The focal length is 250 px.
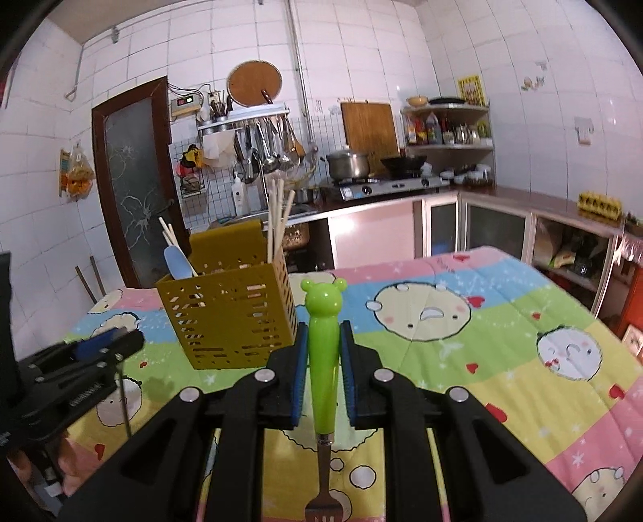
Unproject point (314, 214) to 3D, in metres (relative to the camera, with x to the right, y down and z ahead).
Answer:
(-0.036, -0.230, 1.141)

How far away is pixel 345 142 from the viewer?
63.69 inches

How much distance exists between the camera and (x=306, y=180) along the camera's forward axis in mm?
1579

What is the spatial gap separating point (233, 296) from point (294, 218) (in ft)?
2.962

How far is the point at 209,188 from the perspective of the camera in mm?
1433

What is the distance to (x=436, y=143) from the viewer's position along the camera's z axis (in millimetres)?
1617

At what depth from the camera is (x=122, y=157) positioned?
45.60 inches

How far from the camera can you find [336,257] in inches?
49.08

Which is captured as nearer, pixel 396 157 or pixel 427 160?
pixel 396 157

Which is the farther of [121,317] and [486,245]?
[486,245]

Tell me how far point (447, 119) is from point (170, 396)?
2.203m

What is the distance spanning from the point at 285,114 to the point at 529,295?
160.6 centimetres

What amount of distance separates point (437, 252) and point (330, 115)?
1.184 metres

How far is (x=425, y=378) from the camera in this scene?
220 mm

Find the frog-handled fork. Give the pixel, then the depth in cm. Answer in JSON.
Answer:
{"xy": [322, 341], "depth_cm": 11.5}

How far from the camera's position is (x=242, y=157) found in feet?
4.580

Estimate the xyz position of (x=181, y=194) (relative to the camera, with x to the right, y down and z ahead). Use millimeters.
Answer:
(-835, -411, 1259)

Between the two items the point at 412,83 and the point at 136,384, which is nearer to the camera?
the point at 136,384
